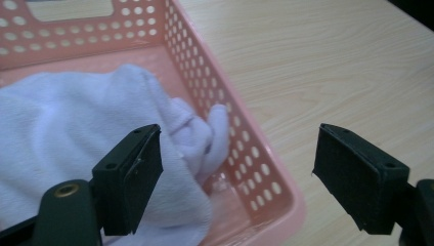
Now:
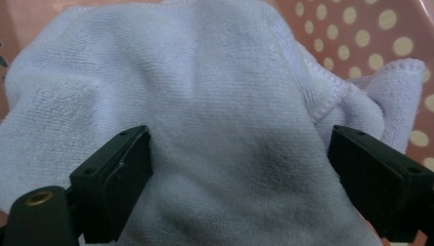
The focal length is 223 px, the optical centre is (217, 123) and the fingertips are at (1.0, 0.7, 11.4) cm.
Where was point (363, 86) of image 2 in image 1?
[206, 119]
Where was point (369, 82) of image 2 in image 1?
[207, 117]
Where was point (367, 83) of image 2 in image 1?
[207, 117]
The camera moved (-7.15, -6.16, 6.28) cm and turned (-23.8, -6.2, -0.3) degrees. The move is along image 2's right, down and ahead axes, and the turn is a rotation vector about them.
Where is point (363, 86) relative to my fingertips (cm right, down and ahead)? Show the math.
Match in image 1: (206, 119)
Lens distortion: small
With the camera's turn undone = (206, 119) rotated by (23.8, 6.2, 0.3) degrees = (231, 20)
Shift in x = 231 - 363 = -132 px
Pixels from centre = 231 - 217 = 14 px
Depth = (focal length * move right - pixels from centre * move ahead) / shift = (223 * (-7.15) - 14 * 6.28) / (-132) = (-1594.45 - 87.92) / (-132) = -1682.37 / (-132) = 12.7 cm
Right of the camera = (x - centre x) * depth / focal length = (363 - 217) * 12.7 / 223 = 8.3 cm
Down from the camera = (y - centre y) * depth / focal length = (86 - 123) * 12.7 / 223 = -2.1 cm
Offset = (right, down, depth) - fingertips = (8.3, -2.1, 12.7) - (1.0, 0.7, 11.4) = (7.3, -2.8, 1.3) cm
Is that point where the fingertips would close? no
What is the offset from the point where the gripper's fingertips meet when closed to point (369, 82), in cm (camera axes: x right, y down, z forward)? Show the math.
Match in image 1: (207, 117)
Lens distortion: small
With the camera's turn undone = (207, 117) rotated by (23.8, 6.2, 0.3) degrees = (232, 17)
Shift in x = 232 - 369 = -137 px
Pixels from centre = 232 - 217 = 15 px
Depth = (focal length * move right - pixels from centre * move ahead) / shift = (223 * (-7.15) - 15 * 6.28) / (-137) = (-1594.45 - 94.2) / (-137) = -1688.65 / (-137) = 12.3 cm
Right of the camera = (x - centre x) * depth / focal length = (369 - 217) * 12.3 / 223 = 8.4 cm
Down from the camera = (y - centre y) * depth / focal length = (82 - 123) * 12.3 / 223 = -2.3 cm
Offset = (right, down, depth) - fingertips = (8.4, -2.3, 12.3) - (1.0, 0.7, 11.4) = (7.4, -3.0, 0.9) cm
Is that point where the fingertips would close? no
